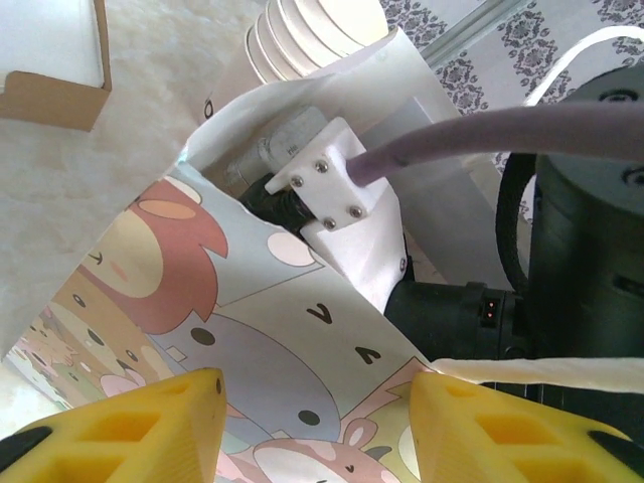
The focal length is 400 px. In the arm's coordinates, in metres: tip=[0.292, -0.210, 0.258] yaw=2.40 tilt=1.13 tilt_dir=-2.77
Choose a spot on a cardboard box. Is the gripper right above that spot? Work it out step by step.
Cardboard box: at (34, 98)
Spot straight below the gripper: (63, 428)
Gap right in the image ≈ -0.084 m
Gap up in the image ≈ 0.208 m
Image right, in the arm's axes = (cos(yaw), sin(yaw)) = (cos(2.40), sin(2.40)) = (-0.737, 0.675)
Image up, in the arm's axes = (-sin(yaw), cos(yaw)) = (-0.675, -0.737)
Move = gap right × image right + gap up × image up = -0.084 × (-0.737, 0.675) + 0.208 × (-0.675, -0.737) = (-0.078, -0.210) m
Goal = tip + move = (0.292, -0.210) + (-0.078, -0.210) = (0.214, -0.420) m
Distance to move = √((-0.078)² + (-0.210)²) = 0.224 m
Lined up (within 0.02 m)? 0.224 ≥ 0.02, so no
